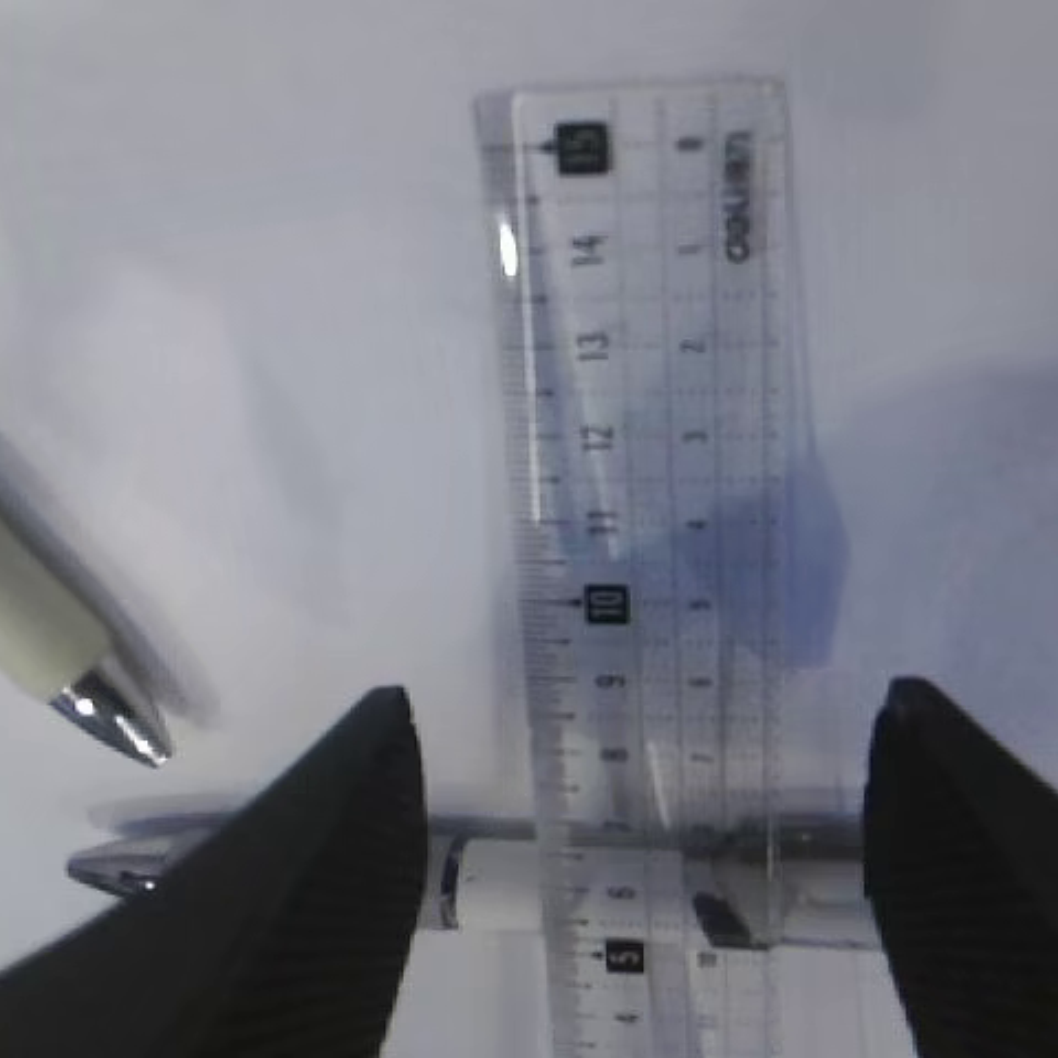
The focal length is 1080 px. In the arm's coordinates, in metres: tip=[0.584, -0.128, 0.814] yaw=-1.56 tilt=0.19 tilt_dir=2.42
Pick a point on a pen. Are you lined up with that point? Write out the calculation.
Pen: pixel (23, 618)
Going straight down, the gripper lands at: (649, 641)
Offset right in the image ~ -0.075 m
Offset up in the image ~ 0.002 m
Image right, in the arm's axes = (cos(yaw), sin(yaw)) = (cos(-1.56), sin(-1.56)) = (0.011, -1.000)
Image up, in the arm's axes = (-sin(yaw), cos(yaw)) = (1.000, 0.011)
Move = offset right * image right + offset up * image up = -0.075 * (0.011, -1.000) + 0.002 * (1.000, 0.011) = (0.001, 0.075) m
Target = tip + move = (0.584, -0.128) + (0.001, 0.075) = (0.585, -0.053) m
Length of the move = sqrt(0.001**2 + 0.075**2) = 0.075 m
Lined up (within 0.02 m)? 0.075 >= 0.02, so no
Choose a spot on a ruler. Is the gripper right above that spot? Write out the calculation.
Ruler: pixel (640, 197)
Going straight down, the gripper lands at: (649, 641)
Offset right in the image ~ -0.002 m
Offset up in the image ~ 0.053 m
Image right, in the arm's axes = (cos(yaw), sin(yaw)) = (cos(-1.56), sin(-1.56)) = (0.011, -1.000)
Image up, in the arm's axes = (-sin(yaw), cos(yaw)) = (1.000, 0.011)
Move = offset right * image right + offset up * image up = -0.002 * (0.011, -1.000) + 0.053 * (1.000, 0.011) = (0.053, 0.003) m
Target = tip + move = (0.584, -0.128) + (0.053, 0.003) = (0.637, -0.125) m
Length of the move = sqrt(0.053**2 + 0.003**2) = 0.053 m
Lined up (within 0.02 m)? 0.053 >= 0.02, so no
